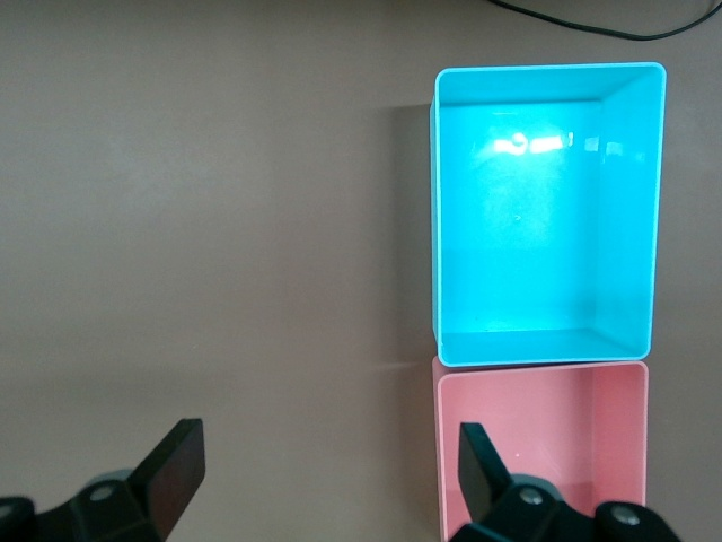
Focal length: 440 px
- In this picture, how far from the camera is the pink bin located at (542, 442) (mm)? Format: JSON
- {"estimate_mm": 604}
- For my depth test, please say which of the spot at (438, 382) and the blue bin located at (547, 216) is the farther object. Format: JSON
- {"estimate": "blue bin located at (547, 216)"}
- What depth would a depth sensor at the camera report for the spot at (668, 113) (mm)? Format: JSON
- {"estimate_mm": 551}
